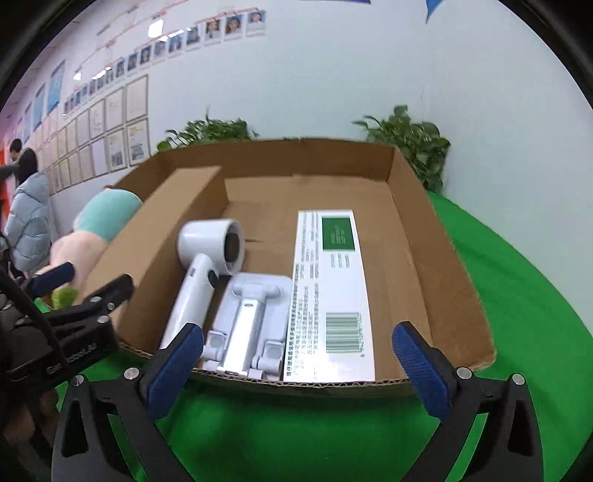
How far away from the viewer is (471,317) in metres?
0.132

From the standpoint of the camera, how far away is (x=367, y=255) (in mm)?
259

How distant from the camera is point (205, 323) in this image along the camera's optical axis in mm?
201

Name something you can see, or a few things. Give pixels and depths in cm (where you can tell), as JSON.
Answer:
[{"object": "white hair dryer", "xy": [208, 267], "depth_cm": 20.6}, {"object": "green counter", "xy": [297, 434]}, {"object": "white printed box", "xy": [330, 293], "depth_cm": 20.3}, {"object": "white phone stand", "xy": [252, 323], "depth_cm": 18.3}]

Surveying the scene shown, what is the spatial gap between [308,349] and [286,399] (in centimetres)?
5.2

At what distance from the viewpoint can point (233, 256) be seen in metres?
0.243

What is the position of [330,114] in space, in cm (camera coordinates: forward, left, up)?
(104.8, -17.4, 76.7)

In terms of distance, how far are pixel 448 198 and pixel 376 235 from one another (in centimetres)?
80.4

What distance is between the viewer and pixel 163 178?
0.396 meters

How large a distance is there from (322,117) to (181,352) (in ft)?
4.190

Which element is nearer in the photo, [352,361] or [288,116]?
[352,361]

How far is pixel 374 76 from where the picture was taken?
0.878 metres

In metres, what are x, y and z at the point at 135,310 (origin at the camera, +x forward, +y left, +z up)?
(0.156, 0.141, -0.046)

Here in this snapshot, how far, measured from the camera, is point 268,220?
0.307m

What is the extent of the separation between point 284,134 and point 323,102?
0.927ft

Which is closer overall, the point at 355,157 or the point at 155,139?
the point at 355,157

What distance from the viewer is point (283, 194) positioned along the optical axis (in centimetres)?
34.8

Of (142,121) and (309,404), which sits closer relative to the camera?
(309,404)
